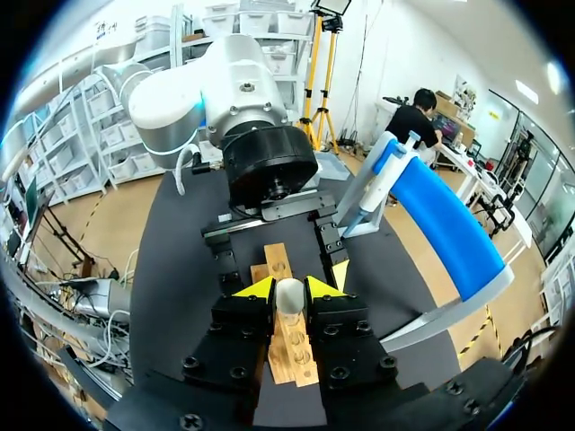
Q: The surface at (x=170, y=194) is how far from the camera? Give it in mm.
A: about 524 millimetres
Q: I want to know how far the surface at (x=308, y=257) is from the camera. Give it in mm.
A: about 412 millimetres
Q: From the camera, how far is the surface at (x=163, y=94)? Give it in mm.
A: about 155 millimetres
